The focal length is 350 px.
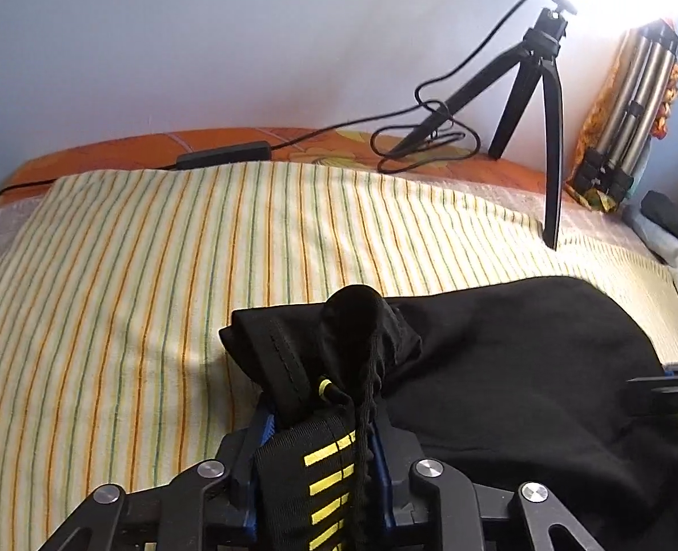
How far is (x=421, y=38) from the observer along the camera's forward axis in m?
0.271

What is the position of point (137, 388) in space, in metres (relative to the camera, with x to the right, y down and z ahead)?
(-0.084, 0.045, 0.125)

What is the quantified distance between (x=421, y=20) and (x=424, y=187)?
166mm

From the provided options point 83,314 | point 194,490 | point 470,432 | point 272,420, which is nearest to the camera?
point 194,490

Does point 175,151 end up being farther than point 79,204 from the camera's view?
Yes

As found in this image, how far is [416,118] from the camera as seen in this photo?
31.9 centimetres

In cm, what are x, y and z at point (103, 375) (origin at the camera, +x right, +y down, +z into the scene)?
(-10.3, 4.1, 12.6)

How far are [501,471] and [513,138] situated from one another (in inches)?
15.33

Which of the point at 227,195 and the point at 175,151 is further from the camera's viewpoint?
the point at 175,151

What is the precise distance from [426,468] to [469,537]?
0.022 meters

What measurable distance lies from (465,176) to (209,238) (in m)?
0.238

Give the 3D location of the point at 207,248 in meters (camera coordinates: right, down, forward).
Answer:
(-0.071, -0.016, 0.184)

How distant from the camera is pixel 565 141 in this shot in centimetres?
37.8

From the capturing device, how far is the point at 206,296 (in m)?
0.163

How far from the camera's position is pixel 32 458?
0.300ft

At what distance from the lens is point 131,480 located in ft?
0.327

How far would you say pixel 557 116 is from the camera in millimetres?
232

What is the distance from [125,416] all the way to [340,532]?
99 mm

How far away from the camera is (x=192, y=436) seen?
11.7cm

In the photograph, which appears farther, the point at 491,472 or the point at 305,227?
the point at 305,227

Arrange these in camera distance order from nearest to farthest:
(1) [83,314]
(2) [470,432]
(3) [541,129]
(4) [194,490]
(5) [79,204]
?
(4) [194,490]
(2) [470,432]
(1) [83,314]
(5) [79,204]
(3) [541,129]

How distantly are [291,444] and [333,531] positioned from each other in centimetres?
2.4

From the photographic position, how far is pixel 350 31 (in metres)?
0.259
